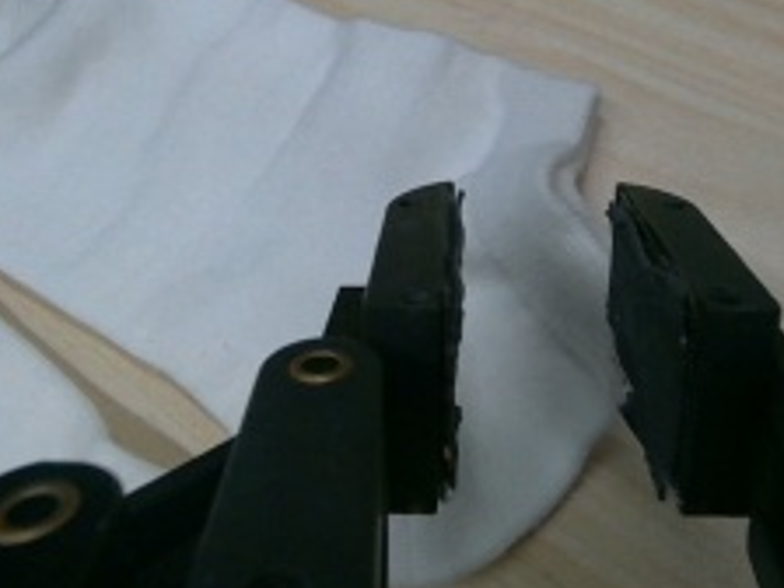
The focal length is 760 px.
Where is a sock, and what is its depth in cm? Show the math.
Location: (155, 134)
Edges: (146, 358), (400, 33)
Span in pixels = √((400 − 146)² + (358 − 33)²) = 412 px
Actual span ≈ 8.2 cm
Depth = focal length × actual span ÷ span in pixels = 760 × 8.2 ÷ 412 = 15.1 cm
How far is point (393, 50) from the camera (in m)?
0.160
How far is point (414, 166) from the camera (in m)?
0.150
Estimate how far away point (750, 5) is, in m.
0.156
